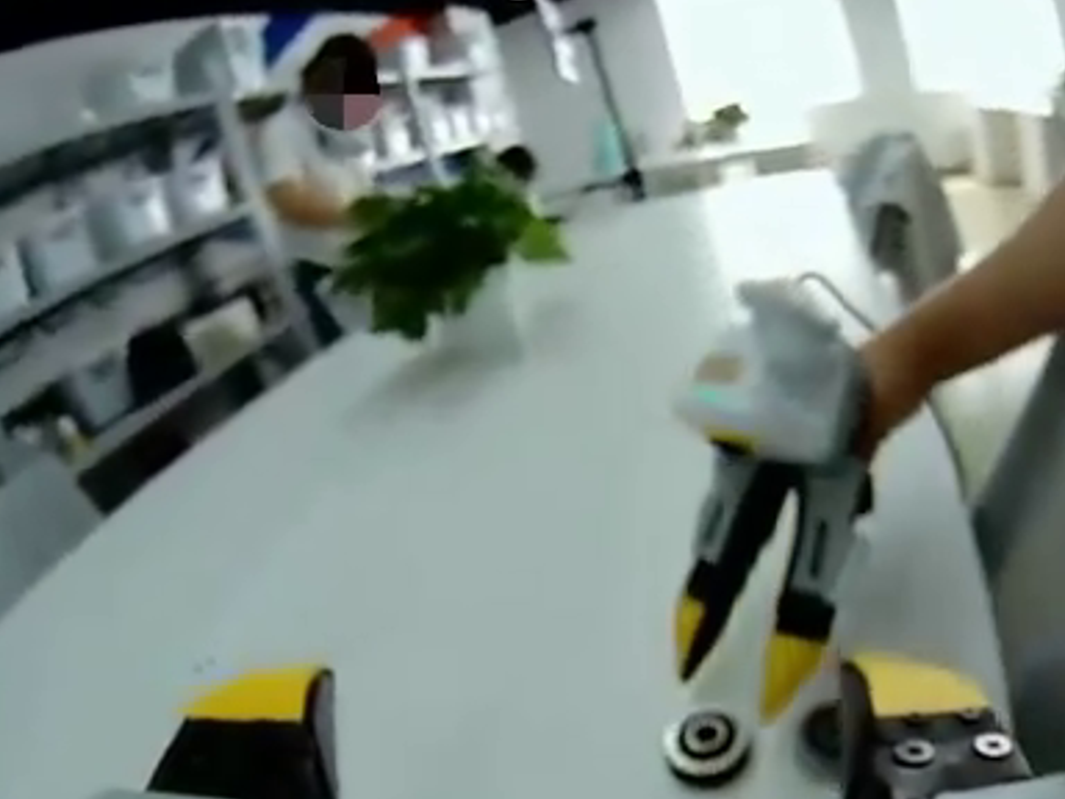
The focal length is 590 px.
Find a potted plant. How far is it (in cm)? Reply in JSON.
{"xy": [428, 256], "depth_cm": 81.3}
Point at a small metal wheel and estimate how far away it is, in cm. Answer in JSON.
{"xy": [705, 742], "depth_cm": 24.6}
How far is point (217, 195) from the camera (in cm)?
199.7
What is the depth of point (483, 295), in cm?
87.8
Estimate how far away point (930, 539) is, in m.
0.333
